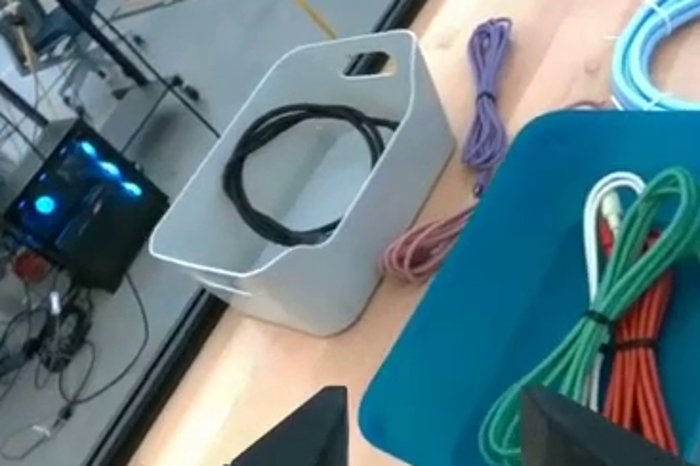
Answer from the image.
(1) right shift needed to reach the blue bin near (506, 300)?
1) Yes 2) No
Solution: 1
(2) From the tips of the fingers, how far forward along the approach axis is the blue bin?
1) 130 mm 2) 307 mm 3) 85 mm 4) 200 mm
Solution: 4
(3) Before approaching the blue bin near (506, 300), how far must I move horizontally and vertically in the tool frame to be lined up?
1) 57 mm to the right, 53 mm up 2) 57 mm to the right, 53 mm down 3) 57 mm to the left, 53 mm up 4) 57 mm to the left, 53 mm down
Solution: 2
